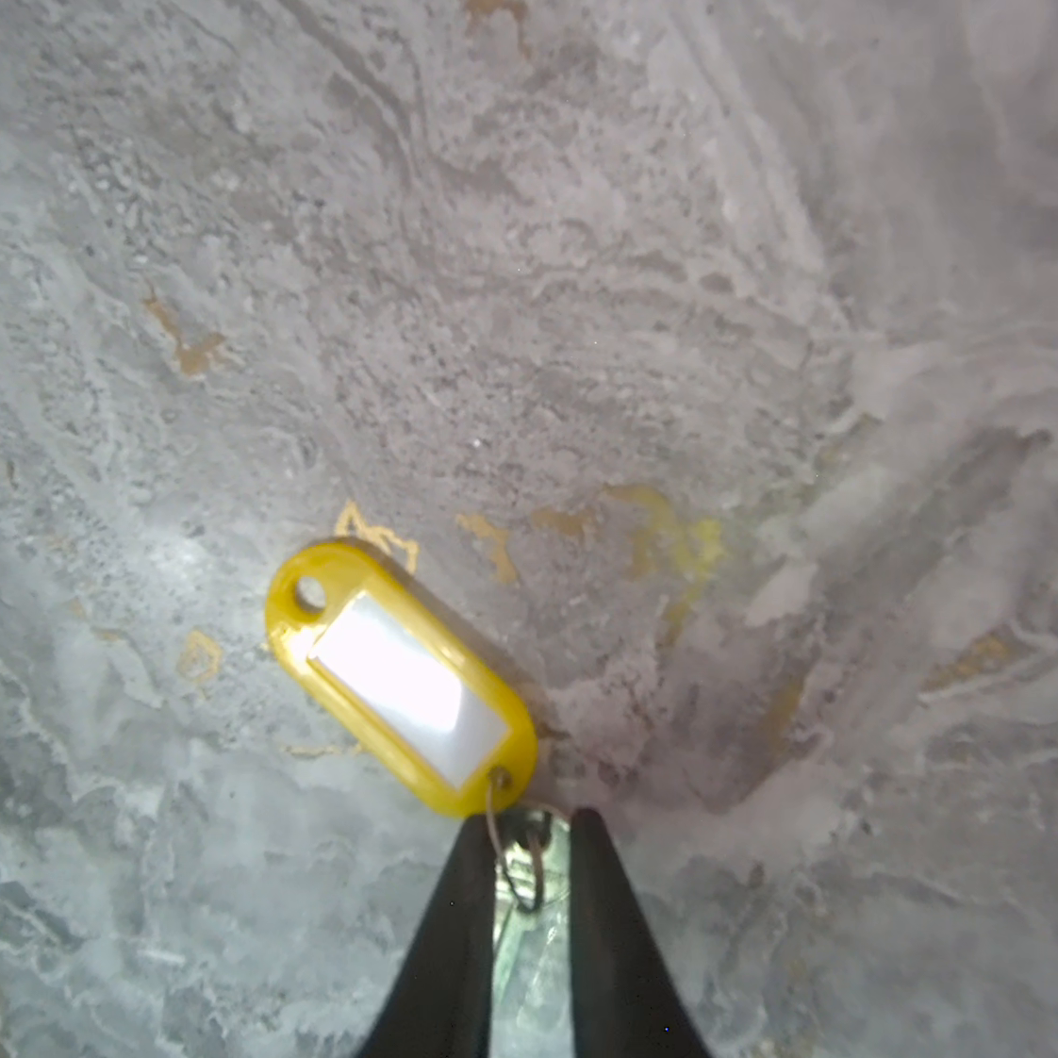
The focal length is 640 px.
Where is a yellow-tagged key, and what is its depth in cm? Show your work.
Position in the image: (356, 638)
Edges: (281, 566), (520, 796)
Apparent size = sqrt((520 - 281)**2 + (796 - 566)**2) = 332 px
True size ~ 5.0 cm
Depth = focal length * true size / apparent size = 640 * 5.0 / 332 = 9.6 cm
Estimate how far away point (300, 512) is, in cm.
9.9
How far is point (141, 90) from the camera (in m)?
0.09
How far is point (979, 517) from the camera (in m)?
0.09
